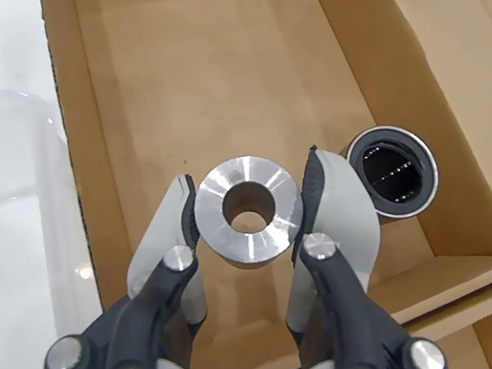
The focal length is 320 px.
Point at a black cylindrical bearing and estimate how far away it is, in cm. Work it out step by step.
Position in the image: (395, 166)
Endpoints: (371, 128), (421, 211)
Span in the image = √((421 - 371)² + (211 - 128)²) = 97 px
Real span ≈ 5.1 cm
Distance = focal length · real span / span in the image = 320 · 5.1 / 97 = 16.8 cm
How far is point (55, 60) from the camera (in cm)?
17.2
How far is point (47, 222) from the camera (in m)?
0.12
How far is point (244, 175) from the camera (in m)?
0.12
